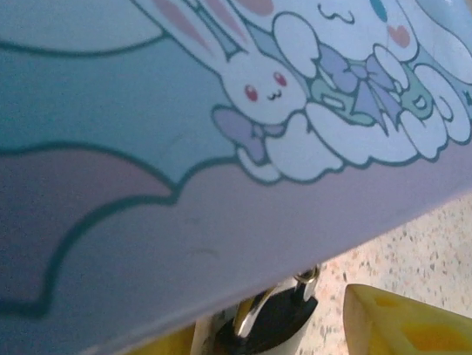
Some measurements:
the padlock located at column 257, row 344 L-R distance from jaws = left: 0.3cm
Vertical direction from the gripper axis to the padlock located at column 257, row 344 in wrist view = down
